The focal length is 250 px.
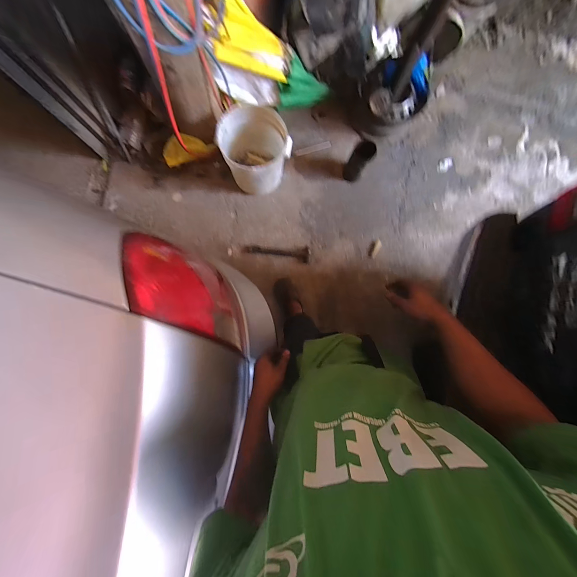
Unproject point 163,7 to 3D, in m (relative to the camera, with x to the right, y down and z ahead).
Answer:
(-0.372, -0.839, 0.748)

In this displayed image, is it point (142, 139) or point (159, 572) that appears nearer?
point (159, 572)

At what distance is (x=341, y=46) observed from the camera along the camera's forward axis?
3.981 feet

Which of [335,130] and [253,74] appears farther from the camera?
[335,130]

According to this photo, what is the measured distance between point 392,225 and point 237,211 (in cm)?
88.4

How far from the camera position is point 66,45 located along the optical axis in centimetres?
96.9

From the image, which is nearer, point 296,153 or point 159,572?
point 159,572

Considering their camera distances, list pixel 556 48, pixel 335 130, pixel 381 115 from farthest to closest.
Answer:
1. pixel 556 48
2. pixel 335 130
3. pixel 381 115

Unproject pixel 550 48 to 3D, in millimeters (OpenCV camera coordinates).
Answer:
(1751, -1606, 1676)

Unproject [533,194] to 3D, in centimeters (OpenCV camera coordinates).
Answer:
(148.6, -57.0, 152.0)

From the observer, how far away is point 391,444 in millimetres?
262

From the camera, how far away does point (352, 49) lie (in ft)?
3.943

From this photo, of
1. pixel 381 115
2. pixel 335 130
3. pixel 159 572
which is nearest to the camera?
pixel 159 572

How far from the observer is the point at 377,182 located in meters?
1.448

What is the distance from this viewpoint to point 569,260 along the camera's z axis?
56.3 cm

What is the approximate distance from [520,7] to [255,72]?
170.8 centimetres

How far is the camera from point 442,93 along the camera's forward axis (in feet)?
4.986

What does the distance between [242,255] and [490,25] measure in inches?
87.31

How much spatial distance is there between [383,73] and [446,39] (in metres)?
0.382

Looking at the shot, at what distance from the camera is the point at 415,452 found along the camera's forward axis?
0.238m

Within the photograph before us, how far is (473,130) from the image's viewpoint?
156.1cm

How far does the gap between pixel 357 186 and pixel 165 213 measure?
3.568 ft

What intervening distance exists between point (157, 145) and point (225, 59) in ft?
1.764
